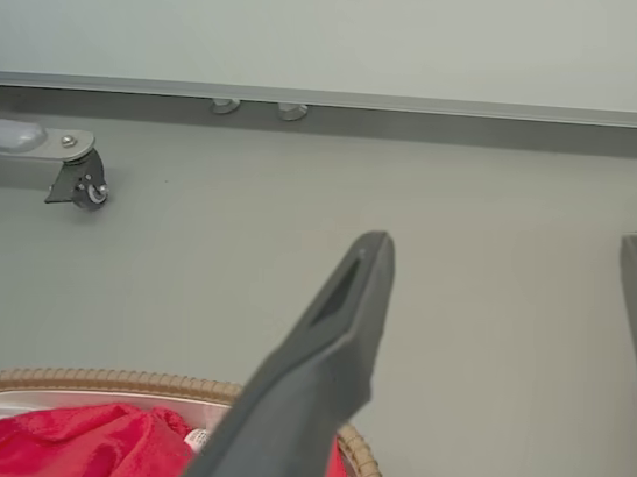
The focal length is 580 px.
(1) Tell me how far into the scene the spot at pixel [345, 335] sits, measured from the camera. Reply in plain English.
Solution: I'd estimate 8.7 centimetres.
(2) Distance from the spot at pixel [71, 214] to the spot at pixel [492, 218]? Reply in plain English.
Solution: It comes to 46.9 centimetres.
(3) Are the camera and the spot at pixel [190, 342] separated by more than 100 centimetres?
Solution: No.
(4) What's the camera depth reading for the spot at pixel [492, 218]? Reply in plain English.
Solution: That's 58.8 centimetres.
